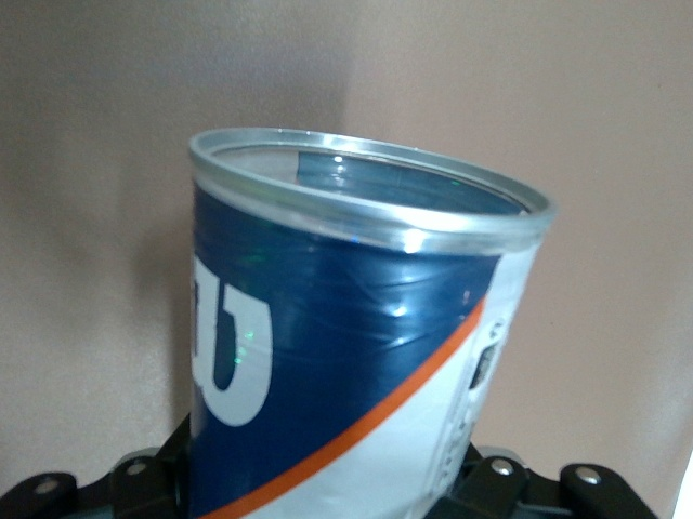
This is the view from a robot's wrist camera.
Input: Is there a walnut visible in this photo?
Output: No, there is no walnut visible in this photo.
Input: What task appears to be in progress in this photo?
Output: A gripper appears to be grasping or handling a cylindrical container.
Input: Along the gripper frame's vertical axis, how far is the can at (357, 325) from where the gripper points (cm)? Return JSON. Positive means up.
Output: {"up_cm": 5.5}
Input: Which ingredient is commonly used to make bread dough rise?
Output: Yeast
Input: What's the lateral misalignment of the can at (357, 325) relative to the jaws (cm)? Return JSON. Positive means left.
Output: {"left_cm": -1.2}
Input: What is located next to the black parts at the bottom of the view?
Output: A blue, white and orange container with a silver rim is next to the black parts.
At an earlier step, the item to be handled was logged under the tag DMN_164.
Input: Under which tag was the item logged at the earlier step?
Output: DMN_164
